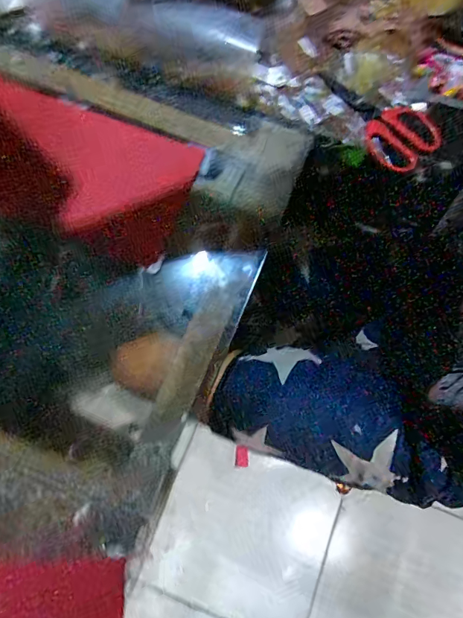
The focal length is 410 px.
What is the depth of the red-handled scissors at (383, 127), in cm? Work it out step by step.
Opposite edges: (325, 84), (440, 131)
Real span across the view ≈ 16.1 cm
Span in the image = √((440 − 325)² + (131 − 84)²) = 124 px
Distance = focal length × real span / span in the image = 410 × 16.1 / 124 = 53.2 cm
